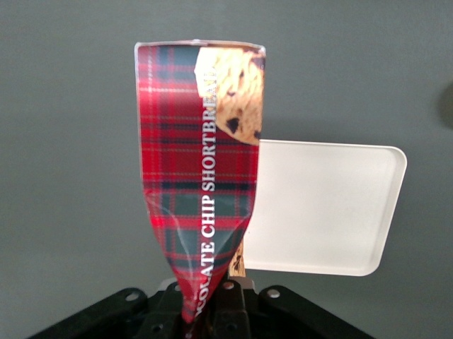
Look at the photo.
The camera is 46.8 centimeters above the table.
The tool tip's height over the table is 33.3 centimeters.
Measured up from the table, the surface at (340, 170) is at 0.0 centimeters.
